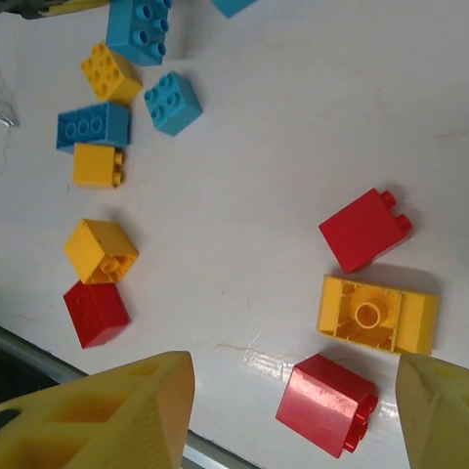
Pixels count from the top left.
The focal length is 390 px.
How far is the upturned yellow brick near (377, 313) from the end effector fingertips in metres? 0.108 m.
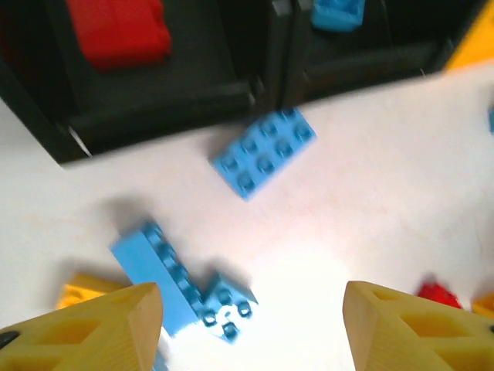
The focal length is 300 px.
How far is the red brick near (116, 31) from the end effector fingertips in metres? 0.144 m.
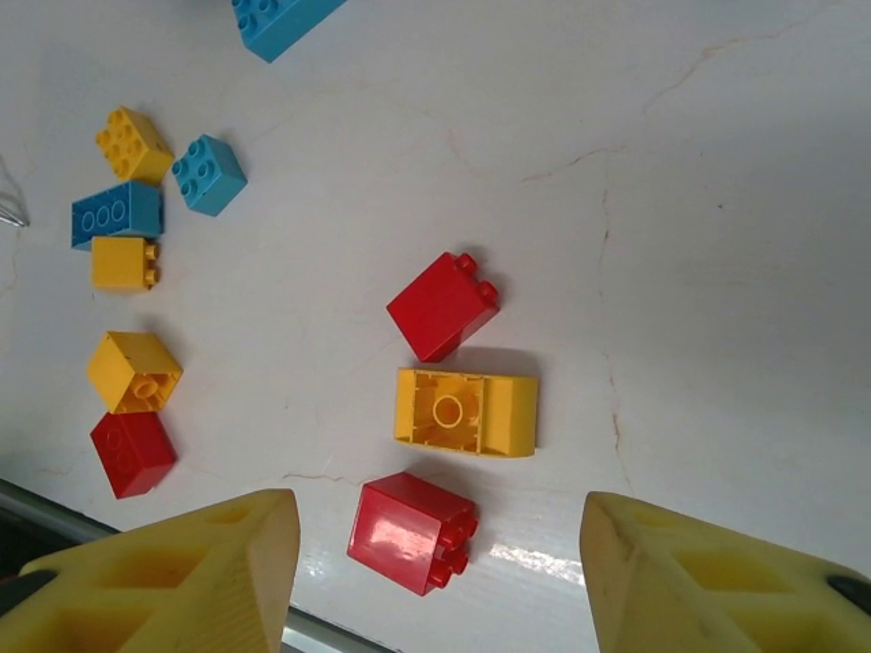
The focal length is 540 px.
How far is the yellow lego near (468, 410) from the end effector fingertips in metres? 0.122 m.
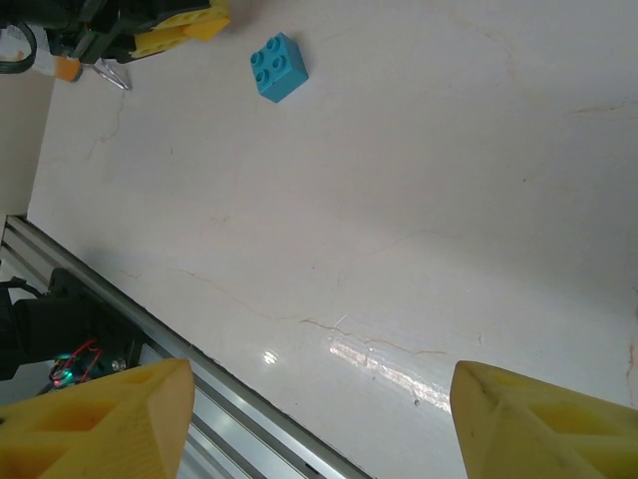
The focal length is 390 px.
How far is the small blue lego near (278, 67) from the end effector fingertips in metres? 0.224 m.
